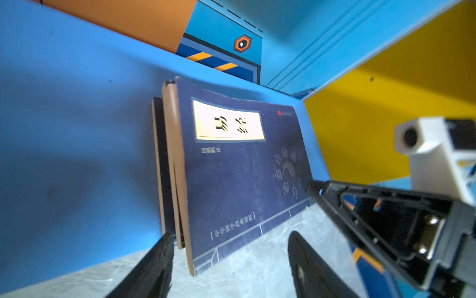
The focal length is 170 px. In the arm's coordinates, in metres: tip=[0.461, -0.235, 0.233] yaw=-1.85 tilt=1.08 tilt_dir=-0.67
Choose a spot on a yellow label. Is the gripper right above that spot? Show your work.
Yellow label: pixel (220, 124)
Where the gripper would land: (203, 242)
Gap right in the picture: about 0.006 m
Gap up in the picture: about 0.090 m
Picture right, in the arm's axes = (cos(yaw), sin(yaw)) = (cos(-1.85), sin(-1.85)) = (-0.276, -0.961)
Picture up, in the arm's axes = (-sin(yaw), cos(yaw)) = (0.961, -0.276)
Move = gap right * picture right + gap up * picture up = 0.006 * (-0.276, -0.961) + 0.090 * (0.961, -0.276) = (0.085, -0.031) m
Target = tip + move = (0.461, -0.235) + (0.085, -0.031) = (0.546, -0.266) m
Length of the move = sqrt(0.085^2 + (-0.031)^2) = 0.090 m
Lined up (within 0.02 m)? 0.090 >= 0.02, so no
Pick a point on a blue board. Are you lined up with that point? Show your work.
Blue board: pixel (83, 78)
Where the gripper would land: (203, 242)
Gap right in the picture: about -0.106 m
Gap up in the picture: about 0.118 m
Picture right, in the arm's axes = (cos(yaw), sin(yaw)) = (cos(-1.85), sin(-1.85)) = (-0.276, -0.961)
Picture up, in the arm's axes = (-sin(yaw), cos(yaw)) = (0.961, -0.276)
Move = gap right * picture right + gap up * picture up = -0.106 * (-0.276, -0.961) + 0.118 * (0.961, -0.276) = (0.143, 0.069) m
Target = tip + move = (0.461, -0.235) + (0.143, 0.069) = (0.604, -0.166) m
Length of the move = sqrt(0.143^2 + 0.069^2) = 0.159 m
Lined up (within 0.02 m)? 0.159 >= 0.02, so no
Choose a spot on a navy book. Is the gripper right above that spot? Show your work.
Navy book: pixel (238, 163)
Where the gripper would land: (203, 242)
Gap right in the picture: about 0.031 m
Gap up in the picture: about 0.062 m
Picture right, in the arm's axes = (cos(yaw), sin(yaw)) = (cos(-1.85), sin(-1.85)) = (-0.276, -0.961)
Picture up, in the arm's axes = (-sin(yaw), cos(yaw)) = (0.961, -0.276)
Move = gap right * picture right + gap up * picture up = 0.031 * (-0.276, -0.961) + 0.062 * (0.961, -0.276) = (0.051, -0.047) m
Target = tip + move = (0.461, -0.235) + (0.051, -0.047) = (0.512, -0.282) m
Length of the move = sqrt(0.051^2 + (-0.047)^2) = 0.069 m
Lined up (within 0.02 m)? 0.069 >= 0.02, so no
